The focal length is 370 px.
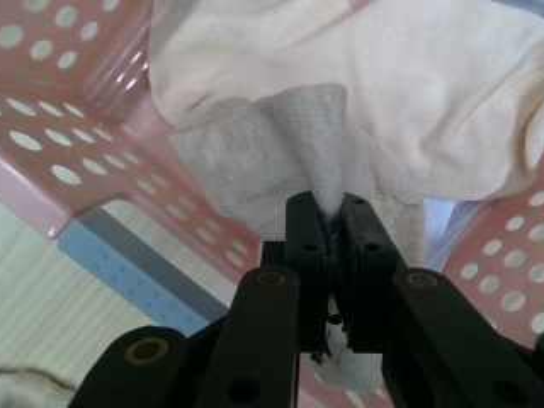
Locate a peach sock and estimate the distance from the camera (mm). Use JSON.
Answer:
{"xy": [410, 94], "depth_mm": 154}

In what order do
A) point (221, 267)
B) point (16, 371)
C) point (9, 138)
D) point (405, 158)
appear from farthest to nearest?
point (16, 371) > point (405, 158) > point (221, 267) > point (9, 138)

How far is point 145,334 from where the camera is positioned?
62 millimetres

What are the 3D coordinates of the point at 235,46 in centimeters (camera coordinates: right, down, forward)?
(-1.6, -7.1, 16.7)

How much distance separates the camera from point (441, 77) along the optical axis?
0.150m

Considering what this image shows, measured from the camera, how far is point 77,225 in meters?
0.104

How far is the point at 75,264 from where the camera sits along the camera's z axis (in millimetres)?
195

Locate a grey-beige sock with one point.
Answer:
[264,162]

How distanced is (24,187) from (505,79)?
175 mm

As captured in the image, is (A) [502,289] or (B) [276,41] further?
(B) [276,41]

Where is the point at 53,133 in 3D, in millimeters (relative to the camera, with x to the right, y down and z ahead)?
(-75, -24, 130)

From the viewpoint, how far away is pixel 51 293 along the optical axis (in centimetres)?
19.8

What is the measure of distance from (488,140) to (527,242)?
0.047 metres

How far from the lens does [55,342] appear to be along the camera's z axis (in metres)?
0.203

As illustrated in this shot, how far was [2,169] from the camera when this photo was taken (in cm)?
10.2

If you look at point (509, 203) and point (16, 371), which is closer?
point (509, 203)

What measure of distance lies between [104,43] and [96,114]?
3.1 cm

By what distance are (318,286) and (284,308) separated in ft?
0.057

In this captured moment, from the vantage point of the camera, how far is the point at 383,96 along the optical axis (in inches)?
6.19
